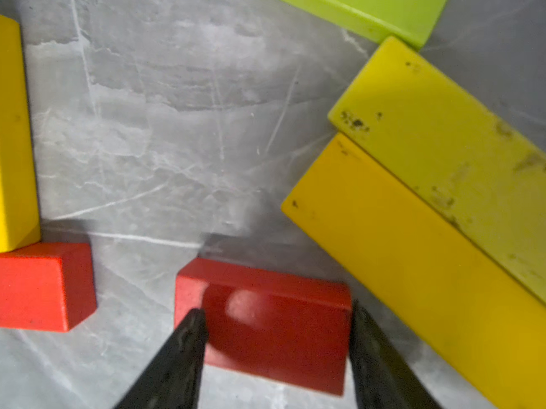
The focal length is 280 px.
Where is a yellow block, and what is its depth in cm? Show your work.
Pixel: (514, 349)
Endpoints: (403, 320), (472, 244)
Apparent span = √((472 - 403)² + (320 - 244)²) = 103 px
Real span ≈ 2.9 cm
Distance from the camera = focal length × real span / apparent span = 280 × 2.9 / 103 = 7.9 cm
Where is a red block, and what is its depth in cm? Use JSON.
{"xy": [277, 318], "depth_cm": 9.0}
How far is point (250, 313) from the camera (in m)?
0.092
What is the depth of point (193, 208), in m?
0.111
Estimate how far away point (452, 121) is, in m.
0.079
